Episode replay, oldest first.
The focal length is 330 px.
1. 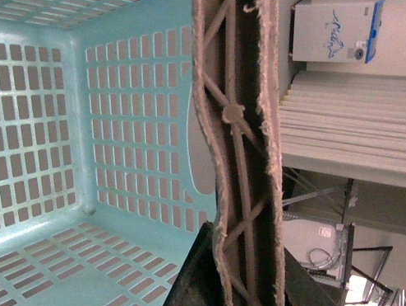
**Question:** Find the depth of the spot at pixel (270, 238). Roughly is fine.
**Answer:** 73 mm

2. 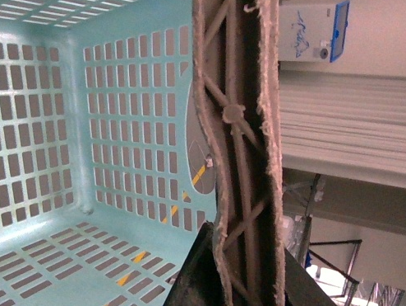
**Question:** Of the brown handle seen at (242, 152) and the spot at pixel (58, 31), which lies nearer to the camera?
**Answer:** The brown handle seen at (242, 152)

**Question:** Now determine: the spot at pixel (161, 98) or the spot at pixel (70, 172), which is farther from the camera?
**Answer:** The spot at pixel (70, 172)

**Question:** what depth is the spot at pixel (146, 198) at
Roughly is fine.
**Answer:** 328 mm

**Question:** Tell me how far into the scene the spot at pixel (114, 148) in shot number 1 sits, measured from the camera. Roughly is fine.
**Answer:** 345 mm

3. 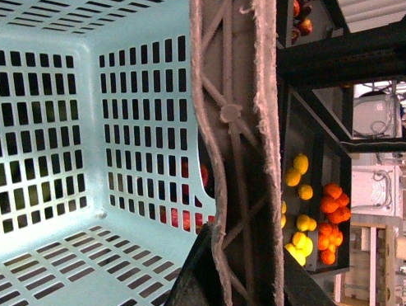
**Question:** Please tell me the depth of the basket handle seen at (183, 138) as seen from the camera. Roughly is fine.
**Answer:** 301 mm

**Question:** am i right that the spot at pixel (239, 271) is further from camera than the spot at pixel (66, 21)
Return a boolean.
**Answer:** False

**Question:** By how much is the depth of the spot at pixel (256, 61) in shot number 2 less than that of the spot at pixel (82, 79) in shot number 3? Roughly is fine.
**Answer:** 275 mm

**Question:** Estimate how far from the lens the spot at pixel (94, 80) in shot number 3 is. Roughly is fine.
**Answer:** 354 mm

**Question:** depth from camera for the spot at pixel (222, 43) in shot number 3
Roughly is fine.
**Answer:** 73 mm

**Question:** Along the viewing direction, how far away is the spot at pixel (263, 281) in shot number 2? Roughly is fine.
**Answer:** 73 mm

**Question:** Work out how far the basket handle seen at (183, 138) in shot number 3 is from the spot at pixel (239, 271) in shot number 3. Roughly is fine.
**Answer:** 234 mm

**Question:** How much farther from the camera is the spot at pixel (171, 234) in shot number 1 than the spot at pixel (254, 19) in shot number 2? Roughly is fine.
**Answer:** 249 mm

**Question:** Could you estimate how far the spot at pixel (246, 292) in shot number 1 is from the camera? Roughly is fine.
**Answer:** 72 mm

